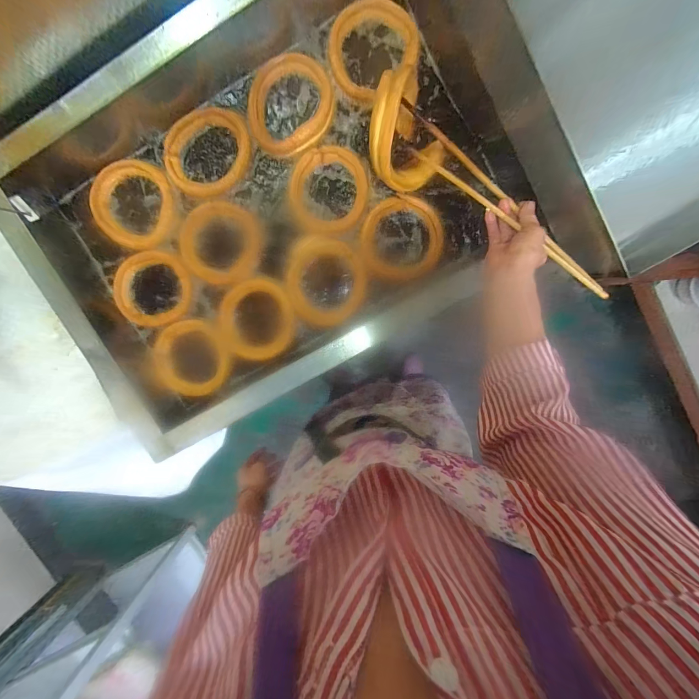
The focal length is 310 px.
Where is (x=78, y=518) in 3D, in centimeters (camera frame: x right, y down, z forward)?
(-136.2, 85.0, 155.3)

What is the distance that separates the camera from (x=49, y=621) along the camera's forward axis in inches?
49.59

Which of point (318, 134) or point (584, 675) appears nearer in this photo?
point (584, 675)

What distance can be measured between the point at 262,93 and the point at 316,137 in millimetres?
116

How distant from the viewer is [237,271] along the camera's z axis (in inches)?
23.72

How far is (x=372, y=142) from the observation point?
47.8 cm

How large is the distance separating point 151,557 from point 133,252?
161.6 cm

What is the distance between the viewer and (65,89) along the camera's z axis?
1.517 feet

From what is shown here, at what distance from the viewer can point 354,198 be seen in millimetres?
570

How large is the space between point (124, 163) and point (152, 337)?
0.324m

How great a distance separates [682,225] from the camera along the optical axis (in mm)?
475

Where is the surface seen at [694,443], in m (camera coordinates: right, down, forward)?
(1.238, 0.338, 1.108)

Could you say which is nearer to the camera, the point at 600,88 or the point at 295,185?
the point at 295,185

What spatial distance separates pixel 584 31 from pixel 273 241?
1753mm

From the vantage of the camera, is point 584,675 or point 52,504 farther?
point 52,504

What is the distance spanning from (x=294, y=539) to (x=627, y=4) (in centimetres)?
203.4

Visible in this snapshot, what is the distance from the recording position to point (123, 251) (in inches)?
22.97

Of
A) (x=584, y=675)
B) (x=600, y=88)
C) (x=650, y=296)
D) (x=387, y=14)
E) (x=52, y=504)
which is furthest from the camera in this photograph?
(x=52, y=504)

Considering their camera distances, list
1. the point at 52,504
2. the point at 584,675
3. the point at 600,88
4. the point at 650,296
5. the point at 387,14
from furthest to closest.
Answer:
the point at 52,504 > the point at 600,88 > the point at 650,296 > the point at 387,14 > the point at 584,675

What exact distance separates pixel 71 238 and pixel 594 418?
6.690ft

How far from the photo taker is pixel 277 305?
1.982 feet

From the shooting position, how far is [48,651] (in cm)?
120.4

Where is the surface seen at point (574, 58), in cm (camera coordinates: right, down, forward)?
(98.9, -127.9, 135.9)
